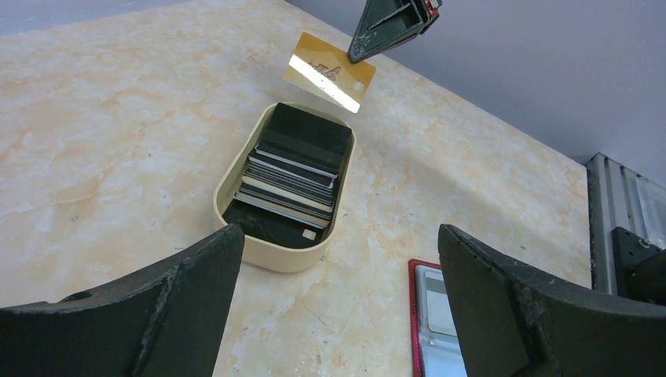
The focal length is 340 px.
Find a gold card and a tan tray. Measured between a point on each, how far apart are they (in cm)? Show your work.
Gold card: at (322, 72), depth ≈ 35.2 cm
Tan tray: at (283, 259), depth ≈ 26.1 cm
Offset across the image ≈ 17.7 cm
Depth offset = 35.2 - 26.1 = 9.1 cm
Straight-line distance = √(offset across the image² + depth offset²) = √(17.7² + 9.1²) = 19.9 cm
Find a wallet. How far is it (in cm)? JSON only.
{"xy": [437, 361], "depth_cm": 26.4}
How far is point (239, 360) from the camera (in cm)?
23.3
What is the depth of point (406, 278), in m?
0.32
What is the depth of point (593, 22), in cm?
52.7
